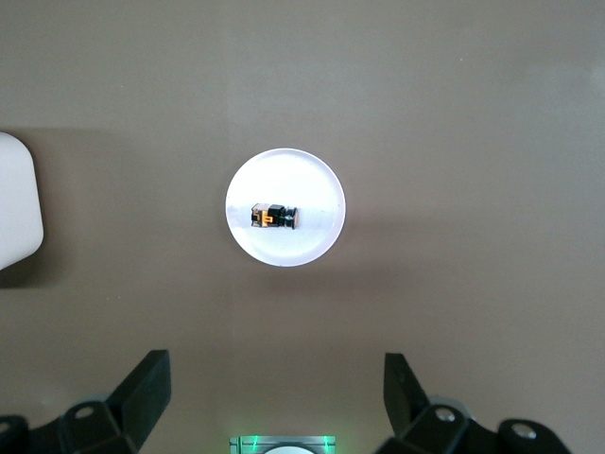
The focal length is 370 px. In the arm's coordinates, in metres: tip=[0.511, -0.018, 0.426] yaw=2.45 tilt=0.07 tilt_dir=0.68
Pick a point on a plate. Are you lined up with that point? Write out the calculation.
Plate: at (288, 177)
Where the gripper would land: (299, 215)
Offset right in the picture ≈ -0.015 m
Offset up in the picture ≈ 0.063 m
Picture right, in the arm's axes = (cos(yaw), sin(yaw)) = (cos(2.45), sin(2.45)) = (-0.770, 0.638)
Picture up, in the arm's axes = (-sin(yaw), cos(yaw)) = (-0.638, -0.770)
Move = offset right × picture right + offset up × picture up = -0.015 × (-0.770, 0.638) + 0.063 × (-0.638, -0.770) = (-0.029, -0.058) m
Goal = tip + move = (0.511, -0.018) + (-0.029, -0.058) = (0.482, -0.076) m
Length of the move = √((-0.029)² + (-0.058)²) = 0.065 m
Lined up (within 0.02 m)? 0.065 ≥ 0.02, so no
